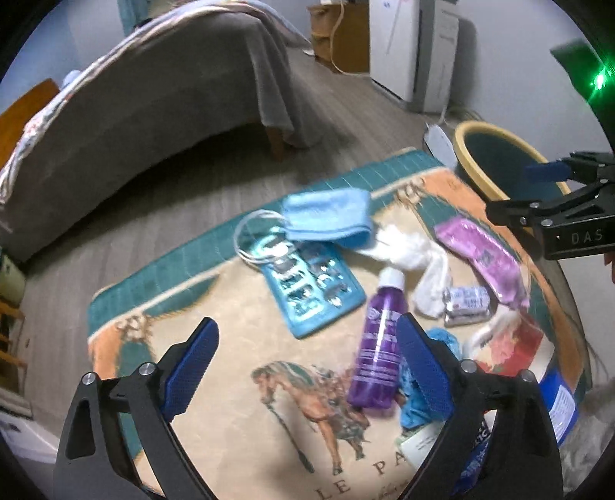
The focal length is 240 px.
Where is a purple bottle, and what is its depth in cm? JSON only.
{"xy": [376, 372], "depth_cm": 13.6}
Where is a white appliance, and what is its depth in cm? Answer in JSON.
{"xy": [417, 68], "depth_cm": 63.3}
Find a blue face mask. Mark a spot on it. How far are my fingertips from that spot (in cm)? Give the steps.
Where the fingertips would meet: pixel (307, 316), depth: about 13.1 cm
Blue face mask: pixel (336, 215), depth: about 19.7 cm
Forward = object depth - fingertip depth = 19.7 - 13.1 = 6.6 cm
Right of the fingertips: about 2.4 cm
Down from the fingertips: about -6.7 cm
Straight-line distance = sqrt(forward^2 + right^2 + down^2) = sqrt(6.6^2 + 2.4^2 + (-6.7)^2) = 9.7 cm
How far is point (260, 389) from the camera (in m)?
0.162
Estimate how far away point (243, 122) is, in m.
0.528
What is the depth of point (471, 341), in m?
0.134
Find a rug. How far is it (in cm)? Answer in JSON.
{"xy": [229, 431], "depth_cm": 14.3}
